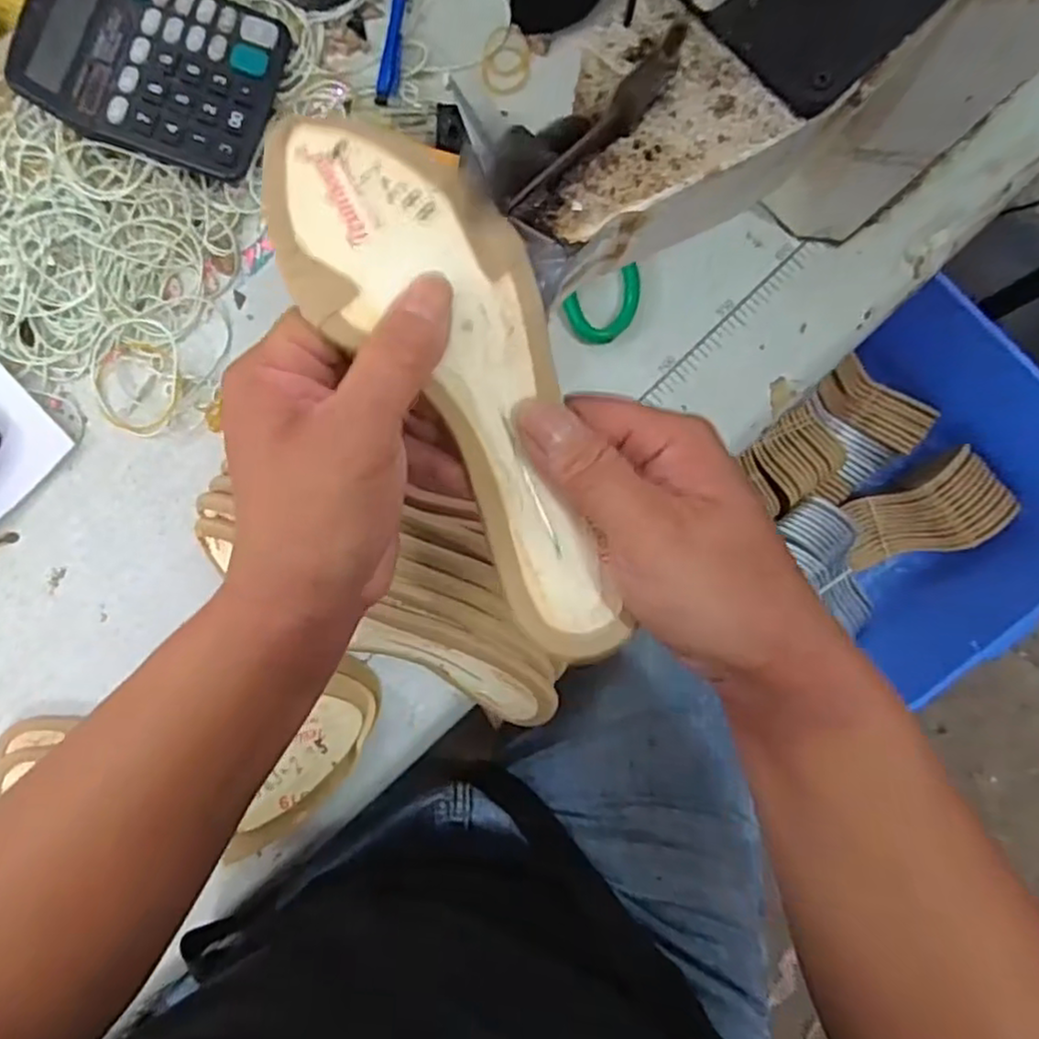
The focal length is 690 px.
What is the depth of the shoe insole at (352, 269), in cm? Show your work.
Edge pixels: (270, 129), (627, 635)
Actual span: about 23.8 cm
Span in the image = sqrt((627 - 270)^2 + (635 - 129)^2) = 619 px
Depth = focal length * actual span / span in the image = 690 * 23.8 / 619 = 26.5 cm
